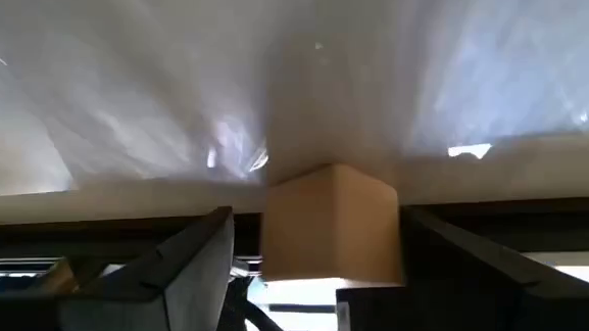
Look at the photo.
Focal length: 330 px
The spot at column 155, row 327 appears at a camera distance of 6 centimetres.
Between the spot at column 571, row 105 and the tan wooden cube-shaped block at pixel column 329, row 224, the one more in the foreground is the spot at column 571, row 105.
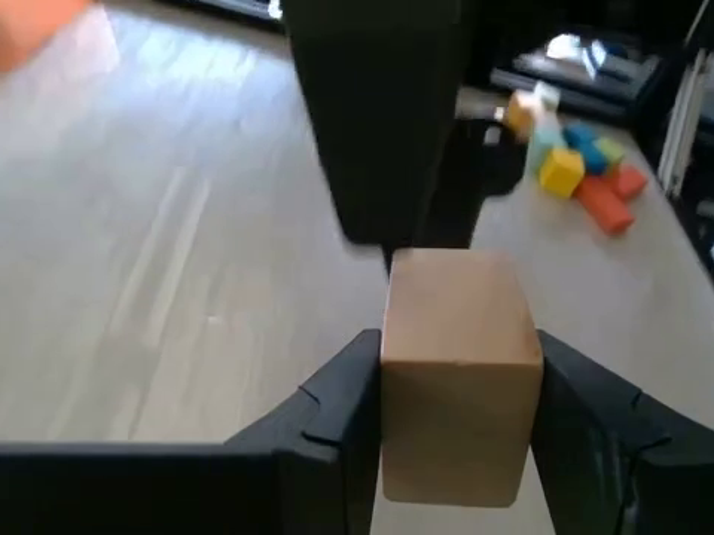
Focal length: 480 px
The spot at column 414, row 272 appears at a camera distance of 11 centimetres.
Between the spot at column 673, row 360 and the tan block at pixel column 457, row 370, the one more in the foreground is the tan block at pixel column 457, row 370.
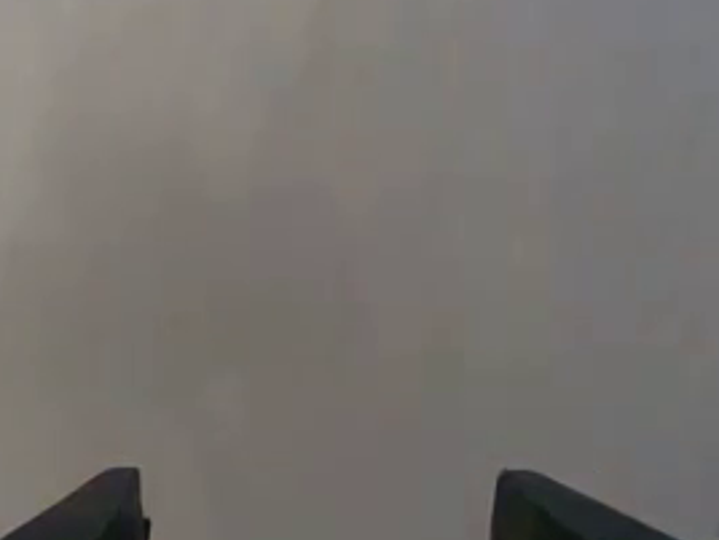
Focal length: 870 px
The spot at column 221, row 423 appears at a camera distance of 19 centimetres.
